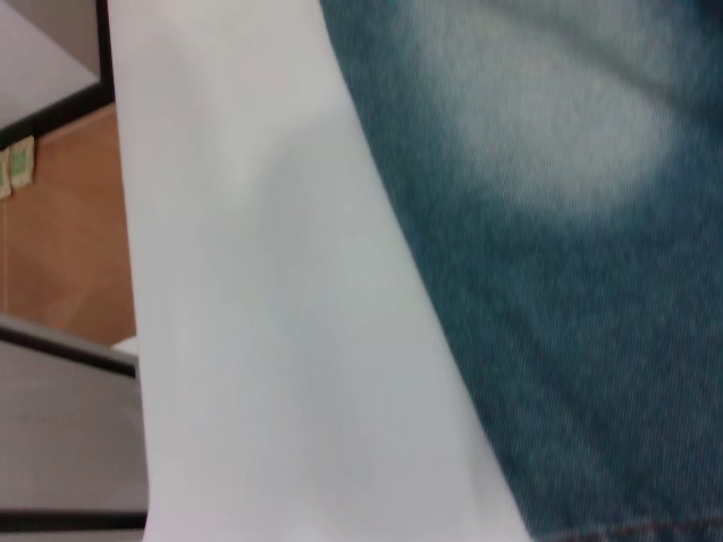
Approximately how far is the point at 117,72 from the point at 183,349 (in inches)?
6.33

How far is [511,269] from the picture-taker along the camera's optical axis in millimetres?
255

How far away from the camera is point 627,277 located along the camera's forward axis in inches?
9.45

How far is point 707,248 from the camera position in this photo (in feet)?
0.767

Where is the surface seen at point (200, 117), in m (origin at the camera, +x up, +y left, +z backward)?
(0.073, 0.077, -0.330)

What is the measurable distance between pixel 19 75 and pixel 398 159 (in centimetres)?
122.8

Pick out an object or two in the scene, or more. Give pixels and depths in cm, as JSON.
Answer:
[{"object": "wooden floor", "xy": [55, 227], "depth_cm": 134.8}]

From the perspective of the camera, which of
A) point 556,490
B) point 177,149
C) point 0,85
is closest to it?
point 556,490

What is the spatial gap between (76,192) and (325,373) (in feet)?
4.038

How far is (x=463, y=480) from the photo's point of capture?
0.775 feet

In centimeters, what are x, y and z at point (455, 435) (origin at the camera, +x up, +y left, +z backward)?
(-5.8, -3.3, -24.2)

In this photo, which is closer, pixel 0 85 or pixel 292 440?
pixel 292 440

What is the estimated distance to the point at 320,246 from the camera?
285 mm

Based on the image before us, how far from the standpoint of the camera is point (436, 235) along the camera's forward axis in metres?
0.269

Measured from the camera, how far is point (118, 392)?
662 mm

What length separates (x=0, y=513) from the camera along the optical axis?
484 millimetres

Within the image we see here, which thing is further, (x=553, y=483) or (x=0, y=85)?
(x=0, y=85)

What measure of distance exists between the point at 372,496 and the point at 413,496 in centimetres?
1.5
